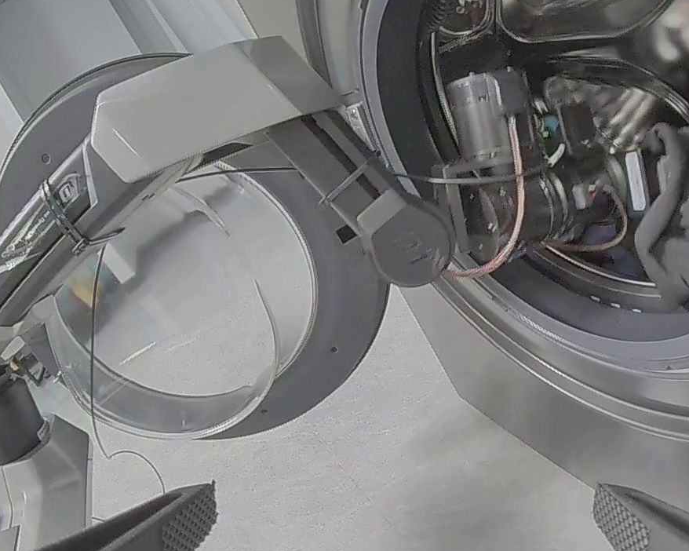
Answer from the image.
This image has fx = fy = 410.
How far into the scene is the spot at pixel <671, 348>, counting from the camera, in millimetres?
208 mm

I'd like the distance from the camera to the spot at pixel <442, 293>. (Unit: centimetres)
44.9 cm

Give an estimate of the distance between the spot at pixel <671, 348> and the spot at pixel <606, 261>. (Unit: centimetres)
13.6 cm

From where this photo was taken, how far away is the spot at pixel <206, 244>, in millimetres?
399 mm

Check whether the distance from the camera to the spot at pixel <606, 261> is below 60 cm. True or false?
true

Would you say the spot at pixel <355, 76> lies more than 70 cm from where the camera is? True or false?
false

